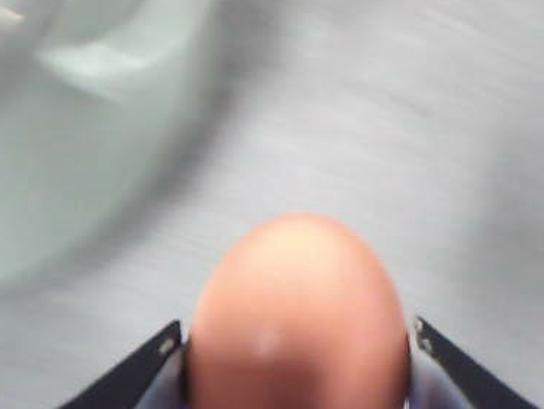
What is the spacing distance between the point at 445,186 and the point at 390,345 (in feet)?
0.675

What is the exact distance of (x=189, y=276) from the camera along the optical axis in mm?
325

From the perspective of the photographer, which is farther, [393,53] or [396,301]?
[393,53]

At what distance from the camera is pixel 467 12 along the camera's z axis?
330mm

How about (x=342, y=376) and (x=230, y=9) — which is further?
(x=230, y=9)

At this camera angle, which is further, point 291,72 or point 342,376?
point 291,72

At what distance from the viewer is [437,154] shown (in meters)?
0.313

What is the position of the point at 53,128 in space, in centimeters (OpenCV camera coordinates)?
(-7.6, -2.6, 23.3)

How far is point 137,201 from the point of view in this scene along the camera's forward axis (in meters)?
0.305

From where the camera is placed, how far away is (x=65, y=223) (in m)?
0.279

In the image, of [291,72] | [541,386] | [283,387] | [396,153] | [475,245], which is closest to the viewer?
[283,387]

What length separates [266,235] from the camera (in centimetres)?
12.3

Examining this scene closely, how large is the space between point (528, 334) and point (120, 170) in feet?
0.616

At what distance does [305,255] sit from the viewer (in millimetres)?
116

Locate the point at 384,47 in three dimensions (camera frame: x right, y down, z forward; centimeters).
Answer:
(5.7, -8.0, 33.5)

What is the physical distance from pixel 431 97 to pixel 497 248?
0.081 metres

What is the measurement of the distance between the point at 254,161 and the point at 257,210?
25mm

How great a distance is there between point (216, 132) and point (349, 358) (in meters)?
0.246

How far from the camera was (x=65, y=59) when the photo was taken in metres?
0.218

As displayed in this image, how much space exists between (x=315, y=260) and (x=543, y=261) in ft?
0.681

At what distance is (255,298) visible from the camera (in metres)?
0.112

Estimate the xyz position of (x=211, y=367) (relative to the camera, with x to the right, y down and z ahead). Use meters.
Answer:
(-0.010, 0.028, 0.112)

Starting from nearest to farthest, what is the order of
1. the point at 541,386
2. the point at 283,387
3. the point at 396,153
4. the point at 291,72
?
the point at 283,387 < the point at 541,386 < the point at 396,153 < the point at 291,72
